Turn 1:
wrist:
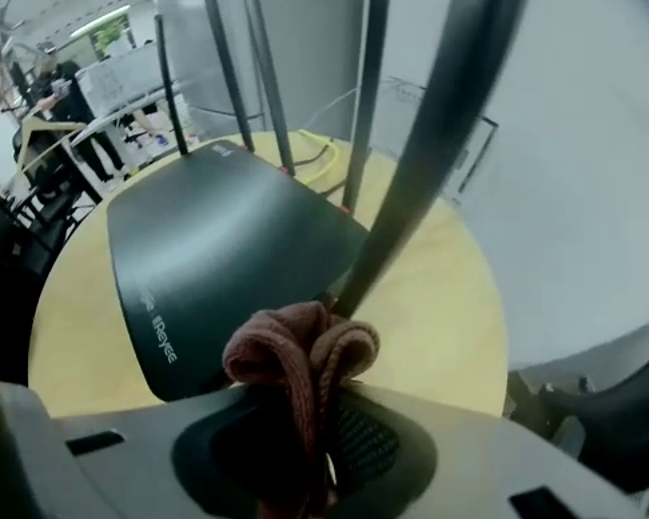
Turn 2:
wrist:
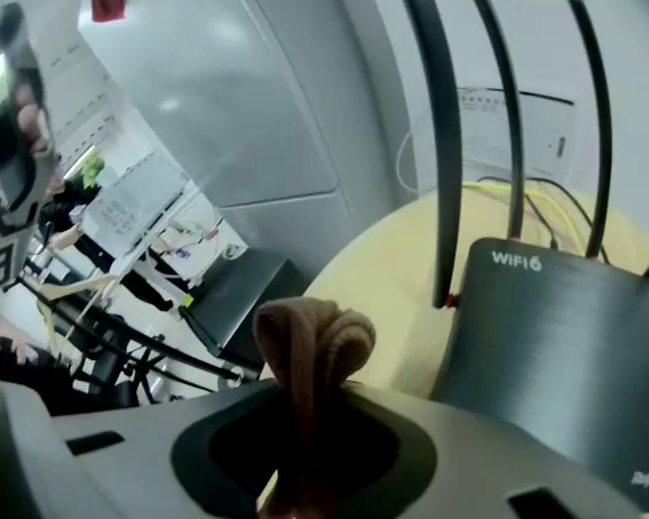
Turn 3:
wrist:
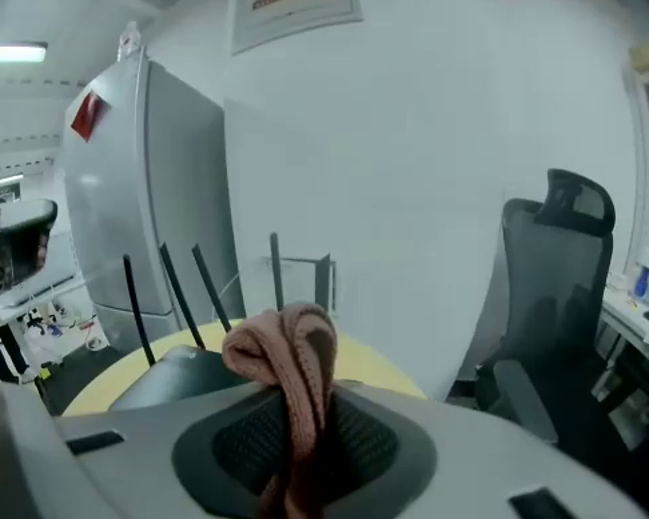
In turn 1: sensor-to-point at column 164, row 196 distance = 158 mm.
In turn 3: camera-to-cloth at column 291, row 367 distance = 82 mm.
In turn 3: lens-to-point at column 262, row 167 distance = 636 mm.
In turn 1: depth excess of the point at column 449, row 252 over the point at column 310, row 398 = 144 mm.
